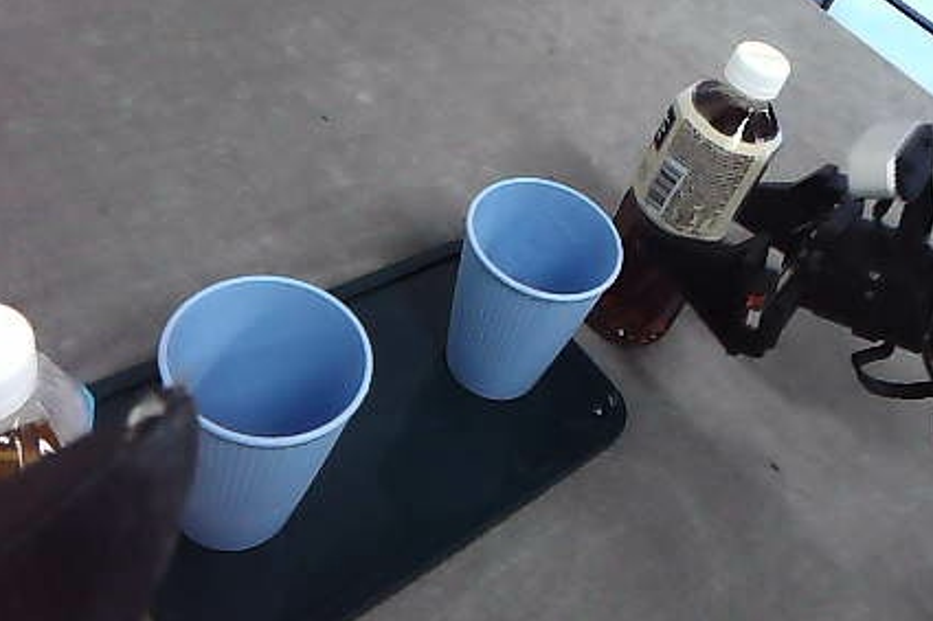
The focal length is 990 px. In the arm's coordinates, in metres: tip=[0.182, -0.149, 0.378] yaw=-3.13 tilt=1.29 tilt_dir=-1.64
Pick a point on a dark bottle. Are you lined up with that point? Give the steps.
Dark bottle: pixel (697, 181)
Going straight down, the gripper lands: below the image
Offset right in the image ≈ 0.128 m
Offset up in the image ≈ 0.349 m
Image right, in the arm's axes = (cos(yaw), sin(yaw)) = (cos(-3.13), sin(-3.13)) = (-1.000, -0.012)
Image up, in the arm's axes = (-sin(yaw), cos(yaw)) = (0.012, -1.000)
Move = offset right × image right + offset up × image up = 0.128 × (-1.000, -0.012) + 0.349 × (0.012, -1.000) = (-0.124, -0.351) m
Target = tip + move = (0.182, -0.149) + (-0.124, -0.351) = (0.058, -0.500) m
Length of the move = √((-0.124)² + (-0.351)²) = 0.372 m
Lined up (within 0.02 m)? 0.372 ≥ 0.02, so no
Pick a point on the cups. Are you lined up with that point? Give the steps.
Cups: pixel (264, 378)
Going straight down, the gripper lands: below the image
Offset right in the image ≈ -0.067 m
Offset up in the image ≈ 0.227 m
Image right, in the arm's axes = (cos(yaw), sin(yaw)) = (cos(-3.13), sin(-3.13)) = (-1.000, -0.012)
Image up, in the arm's axes = (-sin(yaw), cos(yaw)) = (0.012, -1.000)
Move = offset right × image right + offset up × image up = -0.067 × (-1.000, -0.012) + 0.227 × (0.012, -1.000) = (0.070, -0.226) m
Target = tip + move = (0.182, -0.149) + (0.070, -0.226) = (0.252, -0.375) m
Length of the move = √(0.070² + (-0.226)²) = 0.237 m
Lined up (within 0.02 m)? 0.237 ≥ 0.02, so no
